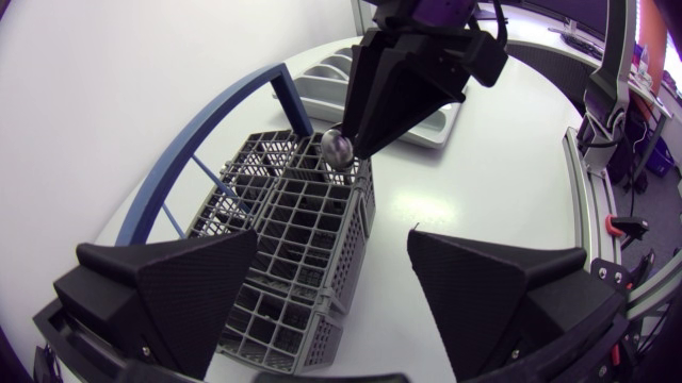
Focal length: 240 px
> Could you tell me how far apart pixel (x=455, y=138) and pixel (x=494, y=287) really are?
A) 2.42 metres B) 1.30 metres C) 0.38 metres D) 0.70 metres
C)
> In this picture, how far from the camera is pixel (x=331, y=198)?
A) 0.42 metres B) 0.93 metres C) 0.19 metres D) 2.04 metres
C)
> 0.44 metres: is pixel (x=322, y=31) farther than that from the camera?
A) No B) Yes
B)
